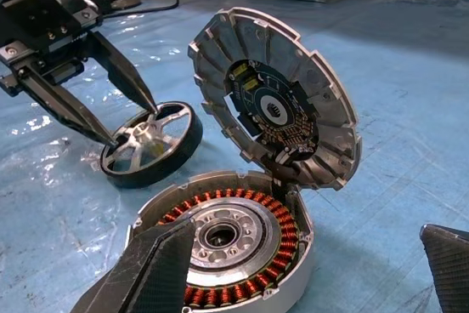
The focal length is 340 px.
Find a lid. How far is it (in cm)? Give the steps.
Position in the image: (295, 125)
Opposite edges: (211, 20), (345, 183)
Size in pixels = sqrt((345 - 211)**2 + (183 - 20)**2) = 211 px
True size ~ 8.9 cm
Depth = focal length * true size / size in pixels = 340 * 8.9 / 211 = 14.3 cm
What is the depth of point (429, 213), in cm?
20.6
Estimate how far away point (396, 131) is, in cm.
28.1
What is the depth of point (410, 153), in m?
0.255
